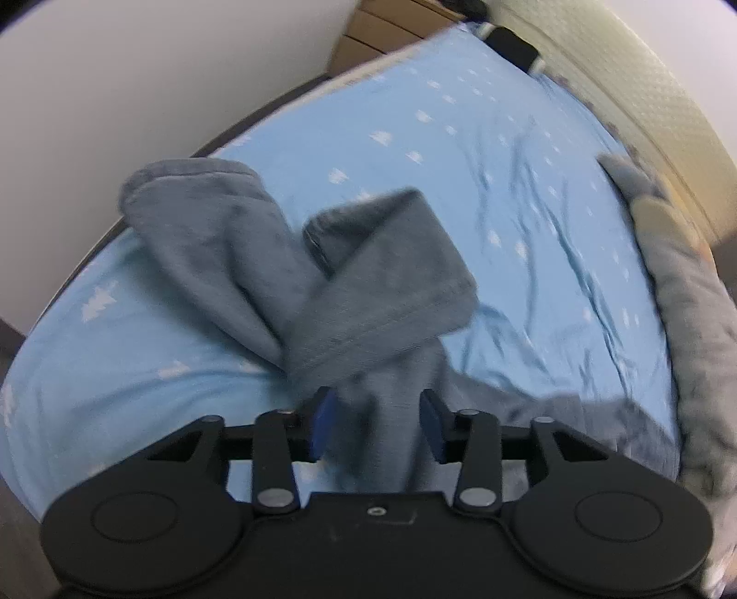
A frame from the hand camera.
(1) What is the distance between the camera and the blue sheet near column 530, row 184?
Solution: Estimated at 55.8 cm.
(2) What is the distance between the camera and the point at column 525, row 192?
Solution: Estimated at 53.9 cm.
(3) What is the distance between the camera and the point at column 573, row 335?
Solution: Estimated at 44.7 cm.
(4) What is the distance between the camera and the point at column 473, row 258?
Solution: Estimated at 41.9 cm.
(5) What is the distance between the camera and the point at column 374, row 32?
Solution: Estimated at 102.4 cm.
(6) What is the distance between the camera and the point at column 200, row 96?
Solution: Estimated at 69.6 cm.
